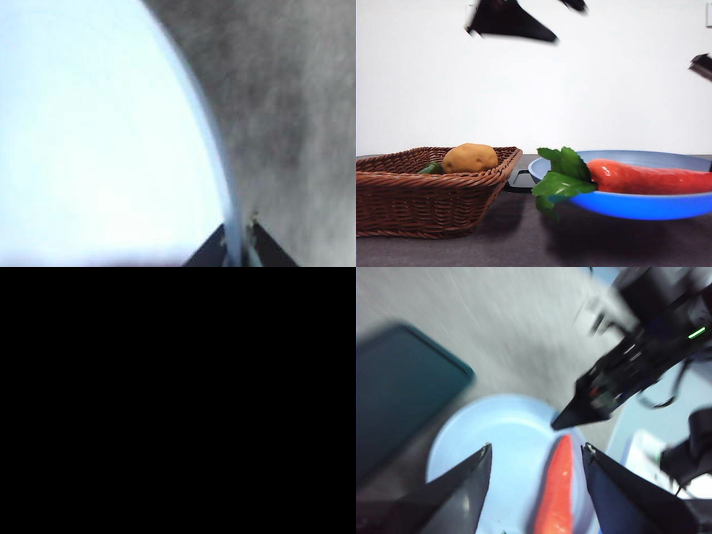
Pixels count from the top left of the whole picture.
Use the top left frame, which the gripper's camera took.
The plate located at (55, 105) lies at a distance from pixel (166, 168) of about 53 millimeters.
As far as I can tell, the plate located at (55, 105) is 182 millimeters from the camera.
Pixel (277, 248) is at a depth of 109 millimeters.
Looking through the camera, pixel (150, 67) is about 154 millimeters away.
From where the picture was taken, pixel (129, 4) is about 154 millimeters away.
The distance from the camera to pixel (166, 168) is 157 millimeters.
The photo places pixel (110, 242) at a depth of 176 millimeters.
